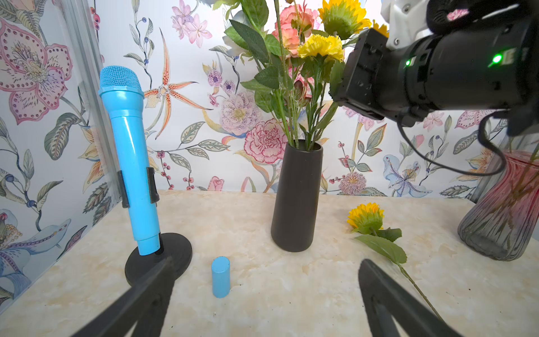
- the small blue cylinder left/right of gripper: left
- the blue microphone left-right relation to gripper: left
